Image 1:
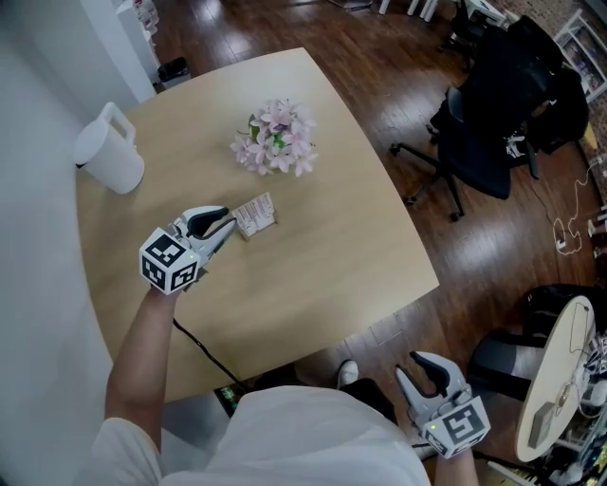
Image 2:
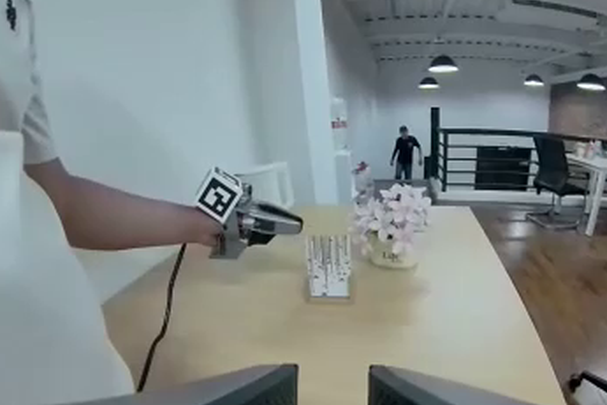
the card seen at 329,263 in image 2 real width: 3.4 in
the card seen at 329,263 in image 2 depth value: 20.3 in
